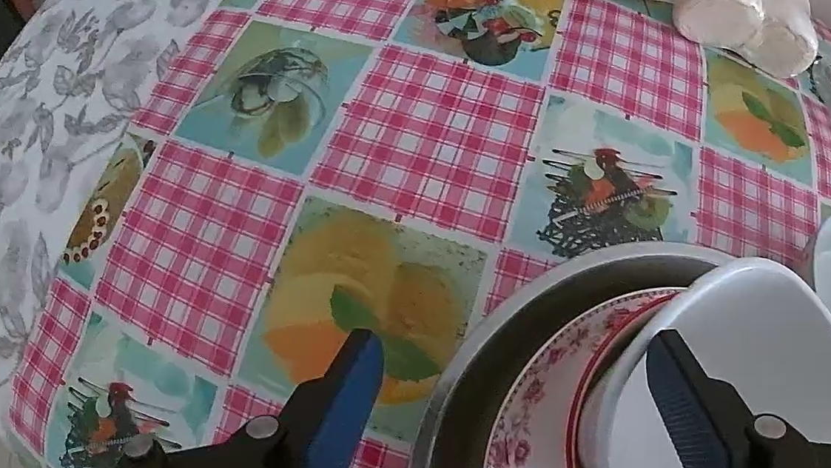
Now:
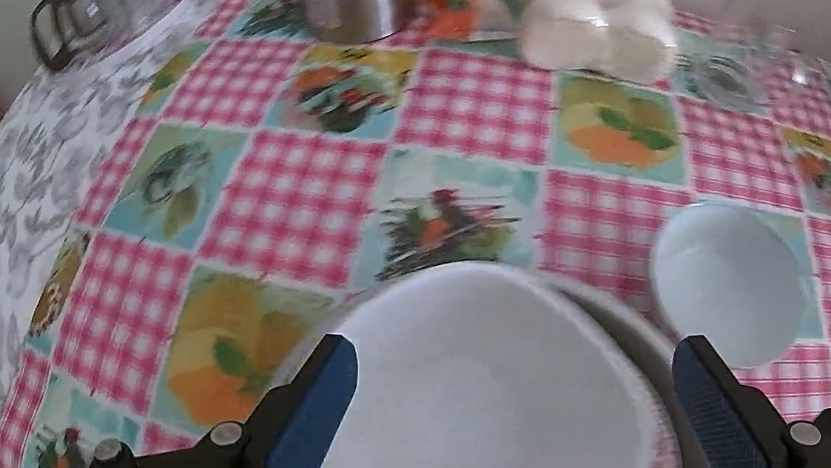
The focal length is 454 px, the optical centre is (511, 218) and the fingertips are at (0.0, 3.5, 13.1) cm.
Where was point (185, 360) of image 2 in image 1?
[289, 310]
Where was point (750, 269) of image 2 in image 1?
out of view
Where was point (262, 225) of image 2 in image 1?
[394, 156]
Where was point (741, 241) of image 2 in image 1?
out of view
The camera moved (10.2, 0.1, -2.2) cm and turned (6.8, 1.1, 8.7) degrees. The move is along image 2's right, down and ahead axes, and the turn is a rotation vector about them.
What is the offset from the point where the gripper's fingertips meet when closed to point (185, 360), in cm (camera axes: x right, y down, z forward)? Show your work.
Match in image 1: (289, 310)
Lens distortion: too large to triangulate
Estimated depth ~ 23.6 cm
Right of the camera ~ -21.8 cm
Down from the camera ~ 9.5 cm
From the fingertips = (right, down, depth) - fingertips = (-21.8, 9.5, 23.6) - (0.0, 3.5, 13.1) = (-21.8, 6.0, 10.5) cm
Between the fingers? no
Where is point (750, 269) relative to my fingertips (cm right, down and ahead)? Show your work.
Match in image 1: out of view, so can't triangulate
Estimated depth ~ 28.4 cm
Right of the camera ~ 16.7 cm
Down from the camera ~ 3.5 cm
From the fingertips = (right, down, depth) - fingertips = (16.7, 3.5, 28.4) - (0.0, 3.5, 13.1) = (16.7, 0.0, 15.3) cm
Between the fingers? no
